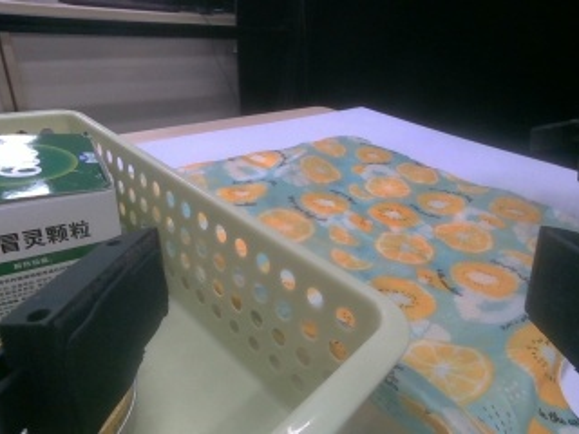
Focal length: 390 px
estimated depth of the bag at (429, 235) - 0.335 meters
estimated depth of the surface at (297, 272) - 0.156 meters
estimated depth of the basket at (277, 299) - 0.169 meters
estimated depth of the surface at (123, 178) - 0.251 meters
